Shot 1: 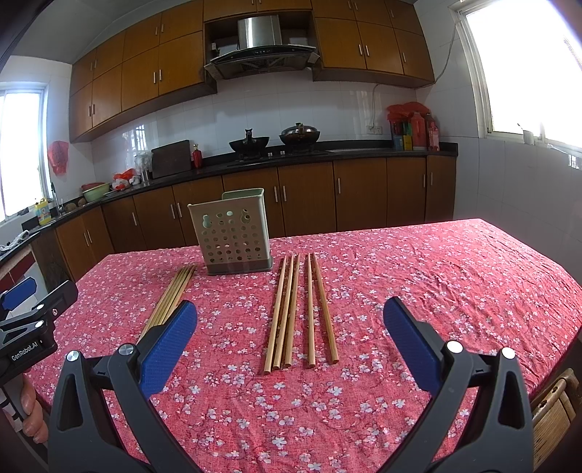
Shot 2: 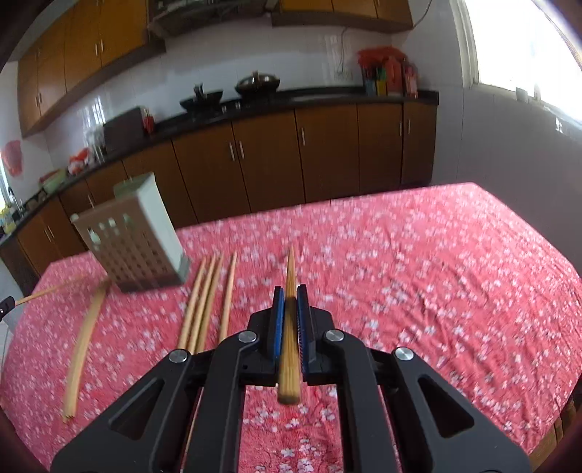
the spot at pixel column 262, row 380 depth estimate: 7 cm.
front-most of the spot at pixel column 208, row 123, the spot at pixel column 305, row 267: The spot at pixel column 305, row 267.
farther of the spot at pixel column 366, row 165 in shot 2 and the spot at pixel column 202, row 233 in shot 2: The spot at pixel column 366, row 165 in shot 2.
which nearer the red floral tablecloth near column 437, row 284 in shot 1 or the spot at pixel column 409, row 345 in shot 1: The spot at pixel column 409, row 345 in shot 1.
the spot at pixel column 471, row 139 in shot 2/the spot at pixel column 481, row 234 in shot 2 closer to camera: The spot at pixel column 481, row 234 in shot 2.
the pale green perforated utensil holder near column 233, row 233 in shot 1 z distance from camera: 38 cm.
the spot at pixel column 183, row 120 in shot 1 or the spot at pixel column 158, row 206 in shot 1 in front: The spot at pixel column 158, row 206 in shot 1.
